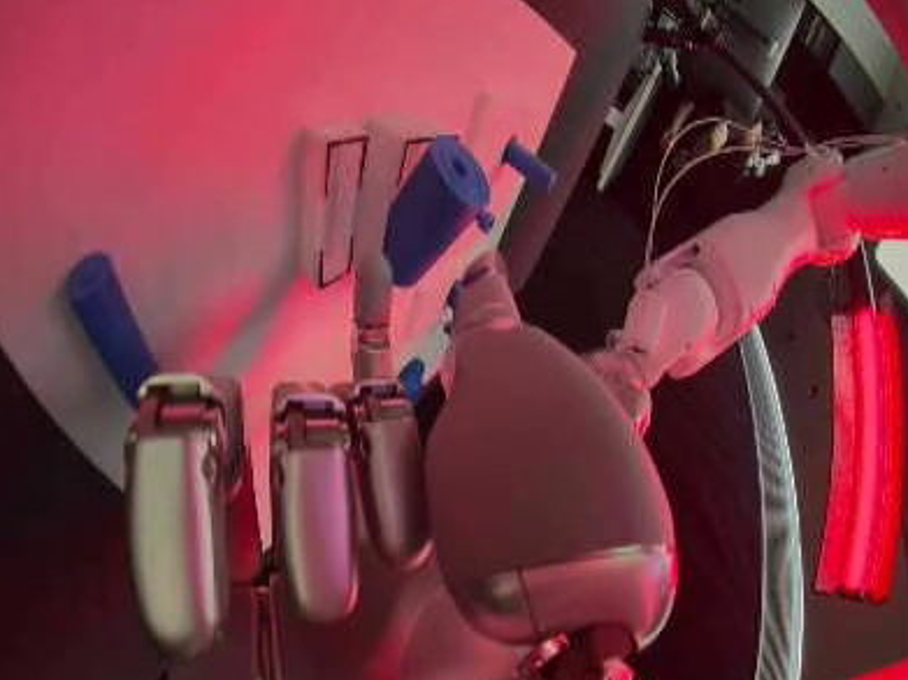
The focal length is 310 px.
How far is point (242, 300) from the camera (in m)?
0.117
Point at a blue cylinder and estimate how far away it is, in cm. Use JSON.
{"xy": [447, 191], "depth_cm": 12.1}
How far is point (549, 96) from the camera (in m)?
0.238
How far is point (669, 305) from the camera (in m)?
0.269
